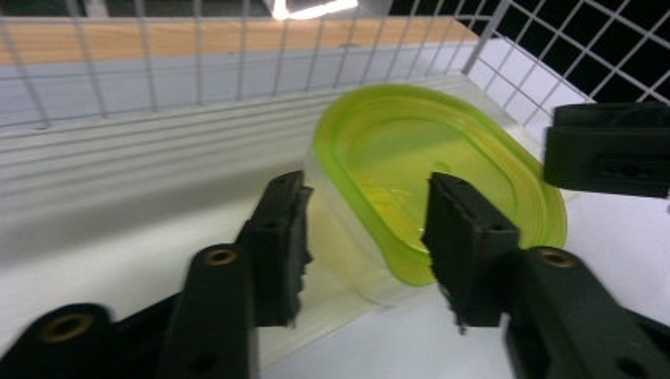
Looking through the camera, the tub at column 411, row 158 is about 15.4 centimetres away.
In terms of distance to the camera, between the surface at column 624, row 299 and the surface at column 427, row 294 the larger belongs to the surface at column 624, row 299.
Comparing how far the surface at column 165, row 84 and the surface at column 95, row 220 are from the camera, the farther is the surface at column 165, row 84.
The surface at column 95, row 220 and the tub at column 411, row 158 are 14.3 centimetres apart.
The surface at column 171, row 198 appears at a camera distance of 16.8 centimetres.
The estimated distance from the surface at column 165, row 84 to the surface at column 195, row 223 is 12.1 centimetres.
Relative to the camera, the surface at column 512, row 179 sits at a depth of 15.9 centimetres.
